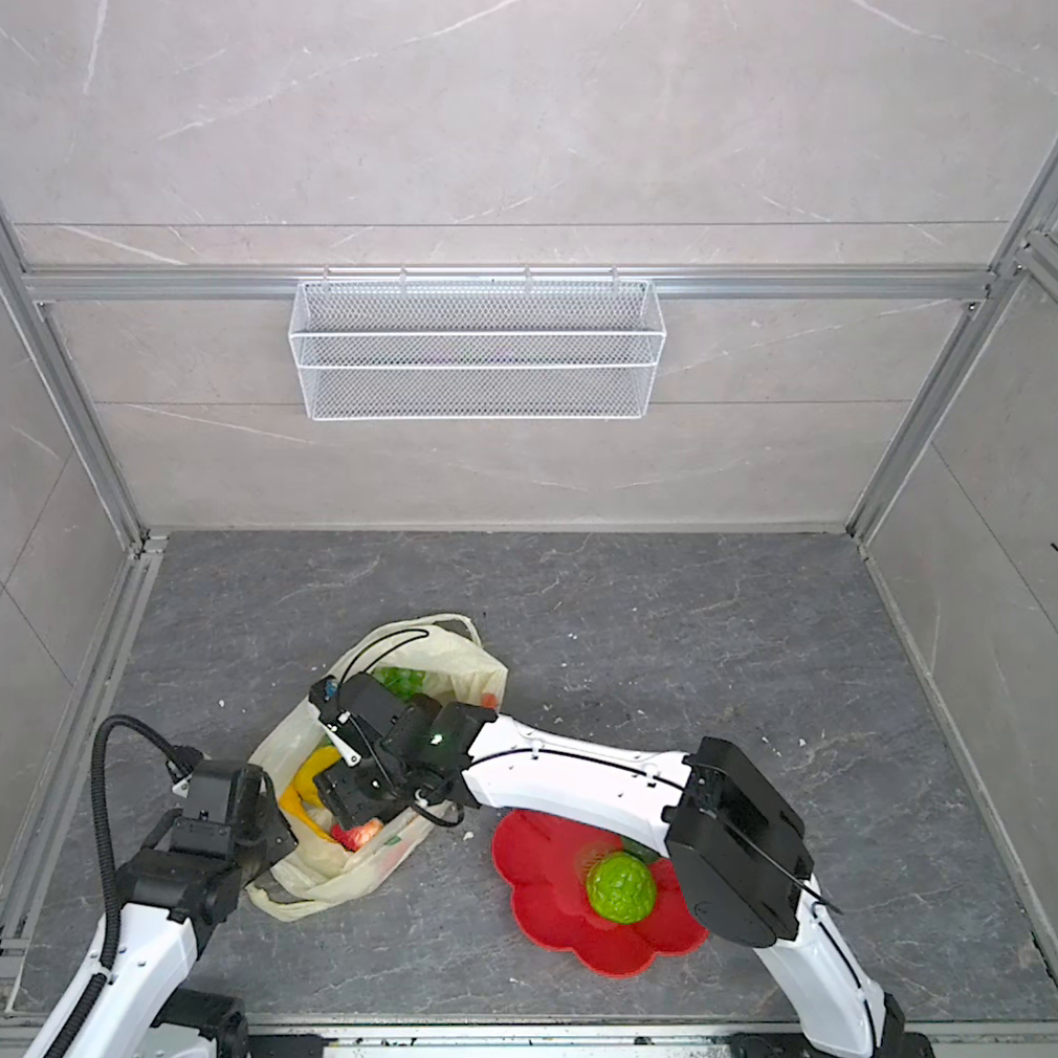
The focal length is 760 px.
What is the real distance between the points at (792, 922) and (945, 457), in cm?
83.2
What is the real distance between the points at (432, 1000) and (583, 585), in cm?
61.1
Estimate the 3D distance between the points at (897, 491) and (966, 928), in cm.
64.1
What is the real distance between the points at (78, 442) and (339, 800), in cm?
68.3
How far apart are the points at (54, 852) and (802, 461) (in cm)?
116.2
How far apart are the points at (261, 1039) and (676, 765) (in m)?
0.529
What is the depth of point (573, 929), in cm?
83.7
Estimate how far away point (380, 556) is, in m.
1.202
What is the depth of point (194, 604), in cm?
114.3
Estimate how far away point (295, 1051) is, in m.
0.762
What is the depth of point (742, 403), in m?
1.089
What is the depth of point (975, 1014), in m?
0.794
